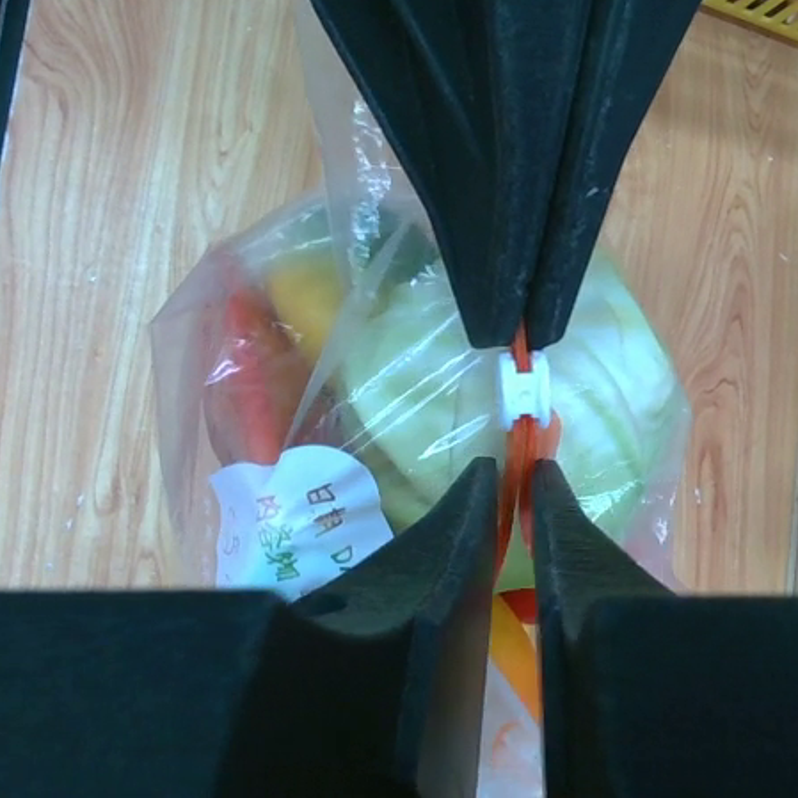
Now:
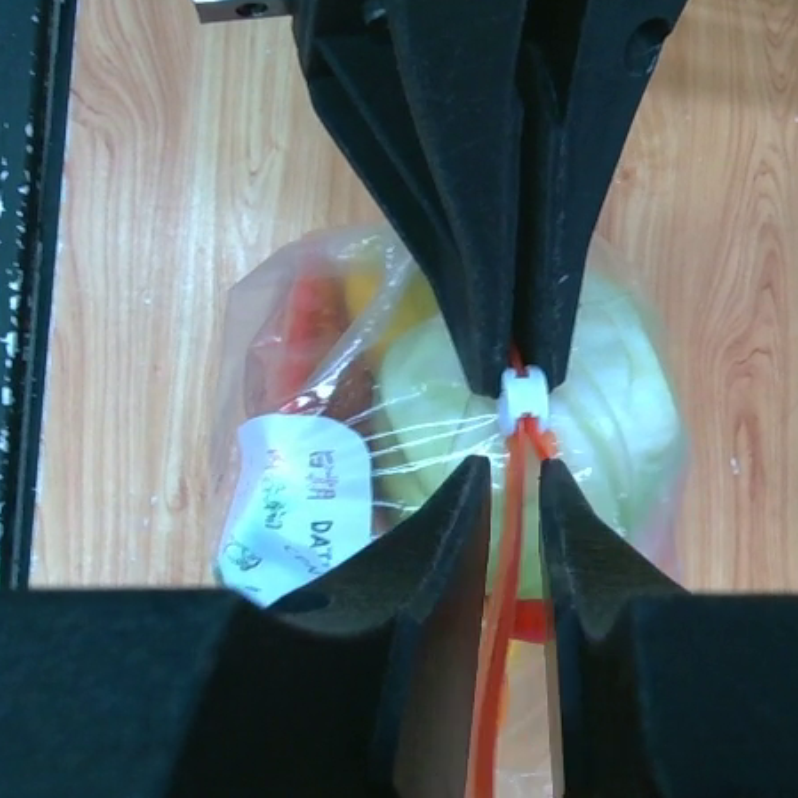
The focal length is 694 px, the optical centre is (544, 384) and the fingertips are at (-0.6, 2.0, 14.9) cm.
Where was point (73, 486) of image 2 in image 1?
out of view
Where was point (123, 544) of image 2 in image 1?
[39, 549]
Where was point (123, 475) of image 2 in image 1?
[46, 470]
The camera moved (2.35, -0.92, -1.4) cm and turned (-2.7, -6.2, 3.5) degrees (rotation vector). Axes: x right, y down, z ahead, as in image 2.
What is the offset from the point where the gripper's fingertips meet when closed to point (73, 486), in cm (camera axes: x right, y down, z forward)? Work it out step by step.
In image 1: out of view, so can't triangulate
Estimated depth ≈ 30.5 cm
Right of the camera ≈ -21.0 cm
Down from the camera ≈ 4.5 cm
Offset = (right, down, depth) − fingertips = (-21.0, 4.5, 30.5) − (-0.6, 2.0, 14.9) = (-20.4, 2.5, 15.6) cm
Between the fingers? no
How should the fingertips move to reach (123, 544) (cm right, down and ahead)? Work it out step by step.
In image 1: (39, 549)
Lens distortion: small
With the camera's turn undone = (39, 549) rotated by (2.7, 6.2, -3.5) degrees = (159, 531)
Disparity in x = 159 − 123 = 36 px
Pixels from centre = 159 − 544 = -385 px
Depth = (focal length × move right − pixels from centre × move ahead) / disparity = (694 × 2.35 − (-385) × (-1.4)) / 36 = (1630.9 − 539) / 36 = 1091.9 / 36 = 30.3 cm
Right of the camera ≈ -18.6 cm
Down from the camera ≈ 7.1 cm
Offset = (right, down, depth) − fingertips = (-18.6, 7.1, 30.3) − (-0.6, 2.0, 14.9) = (-18.0, 5.1, 15.4) cm
Between the fingers? no
